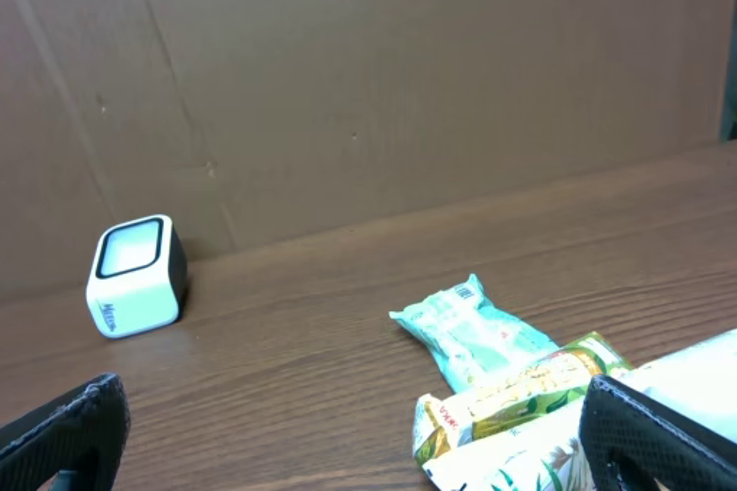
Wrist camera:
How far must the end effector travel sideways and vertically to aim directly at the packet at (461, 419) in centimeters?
5.9 cm to the right, 12.9 cm down

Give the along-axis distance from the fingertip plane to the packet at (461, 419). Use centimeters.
11.7 cm

